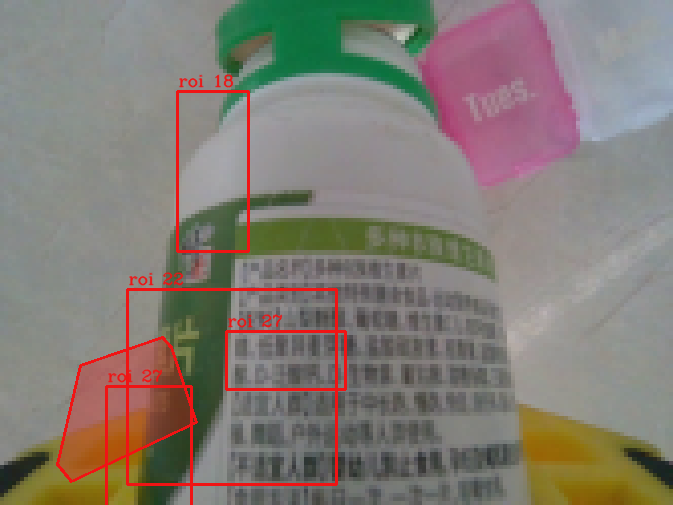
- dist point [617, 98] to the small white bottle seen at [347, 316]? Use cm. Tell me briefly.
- Approximately 10.1 centimeters.
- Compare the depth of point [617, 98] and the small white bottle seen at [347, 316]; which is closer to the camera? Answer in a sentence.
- The small white bottle seen at [347, 316] is closer to the camera.
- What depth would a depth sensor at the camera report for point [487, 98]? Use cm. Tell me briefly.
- Estimated at 10.1 centimeters.
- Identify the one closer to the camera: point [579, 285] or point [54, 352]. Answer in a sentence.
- Point [579, 285] sits closer.
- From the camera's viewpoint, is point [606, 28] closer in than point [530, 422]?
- Nope.
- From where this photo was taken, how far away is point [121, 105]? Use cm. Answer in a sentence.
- The camera is 13.2 centimeters from point [121, 105].
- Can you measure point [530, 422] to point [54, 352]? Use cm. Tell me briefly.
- approx 15.9 centimeters
